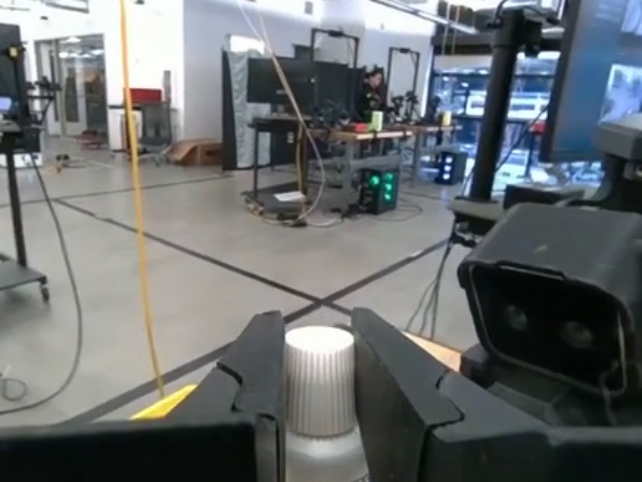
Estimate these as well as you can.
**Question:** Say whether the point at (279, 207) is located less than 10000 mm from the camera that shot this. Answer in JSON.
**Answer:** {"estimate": true}

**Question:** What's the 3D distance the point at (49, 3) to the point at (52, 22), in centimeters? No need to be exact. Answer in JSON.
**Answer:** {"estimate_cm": 21}

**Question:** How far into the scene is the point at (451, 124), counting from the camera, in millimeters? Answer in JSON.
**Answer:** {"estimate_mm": 6059}

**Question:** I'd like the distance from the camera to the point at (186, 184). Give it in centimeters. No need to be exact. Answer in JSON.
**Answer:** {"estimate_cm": 586}

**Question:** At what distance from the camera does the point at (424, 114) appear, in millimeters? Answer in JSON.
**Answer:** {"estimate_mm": 6137}

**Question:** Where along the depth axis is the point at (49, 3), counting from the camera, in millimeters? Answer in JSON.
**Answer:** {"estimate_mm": 5466}

